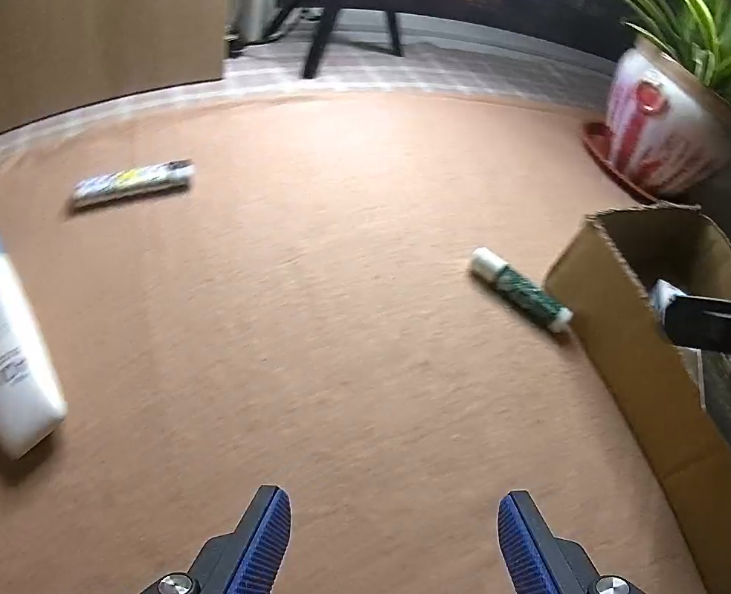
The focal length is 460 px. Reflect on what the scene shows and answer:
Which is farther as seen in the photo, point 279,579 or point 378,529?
point 378,529

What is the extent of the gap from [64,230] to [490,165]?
327 mm

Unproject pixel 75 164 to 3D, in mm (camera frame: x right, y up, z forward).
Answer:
(-217, 109, 285)

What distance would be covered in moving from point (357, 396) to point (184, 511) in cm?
9.9

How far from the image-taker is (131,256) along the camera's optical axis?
244 millimetres

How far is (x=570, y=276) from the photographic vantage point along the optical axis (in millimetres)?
262

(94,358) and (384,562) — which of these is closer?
(384,562)

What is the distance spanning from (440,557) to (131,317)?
195 millimetres

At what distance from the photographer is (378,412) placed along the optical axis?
8.48 inches

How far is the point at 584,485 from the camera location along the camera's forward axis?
0.689ft

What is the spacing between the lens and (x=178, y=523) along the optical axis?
0.543 ft

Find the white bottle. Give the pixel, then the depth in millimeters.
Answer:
(2, 345), 170 millimeters

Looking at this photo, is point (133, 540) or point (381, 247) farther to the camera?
point (381, 247)

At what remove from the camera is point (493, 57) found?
571 mm

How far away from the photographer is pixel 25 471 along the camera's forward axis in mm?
160

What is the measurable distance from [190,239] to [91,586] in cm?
19.5

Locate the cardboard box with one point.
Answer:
(653,345)

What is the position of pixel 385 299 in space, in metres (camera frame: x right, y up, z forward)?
(0.011, -0.002, 0.258)

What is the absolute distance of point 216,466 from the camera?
0.605ft
